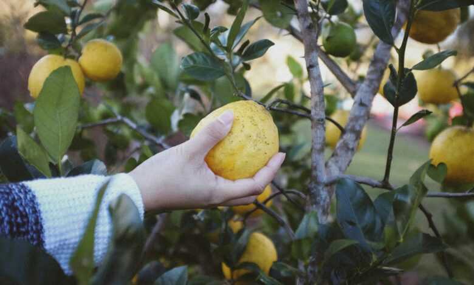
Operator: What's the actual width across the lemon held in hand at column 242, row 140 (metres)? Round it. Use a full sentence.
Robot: For the lemon held in hand at column 242, row 140, the width is 0.08 m.
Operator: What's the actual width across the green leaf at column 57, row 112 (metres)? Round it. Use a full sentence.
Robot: For the green leaf at column 57, row 112, the width is 0.04 m.
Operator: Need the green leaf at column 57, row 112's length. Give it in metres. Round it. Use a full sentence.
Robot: Lengthwise, the green leaf at column 57, row 112 comes in at around 0.09 m.
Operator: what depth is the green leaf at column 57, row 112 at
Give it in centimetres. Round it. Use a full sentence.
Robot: In camera coordinates, the green leaf at column 57, row 112 has a depth of 69 cm.
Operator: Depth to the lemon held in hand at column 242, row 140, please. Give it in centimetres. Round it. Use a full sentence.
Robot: The lemon held in hand at column 242, row 140 lies at roughly 70 cm from the camera.
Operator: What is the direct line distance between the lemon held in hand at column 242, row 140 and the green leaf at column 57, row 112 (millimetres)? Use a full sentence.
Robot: Taking depth into account, the lemon held in hand at column 242, row 140 and the green leaf at column 57, row 112 are 191 mm apart.
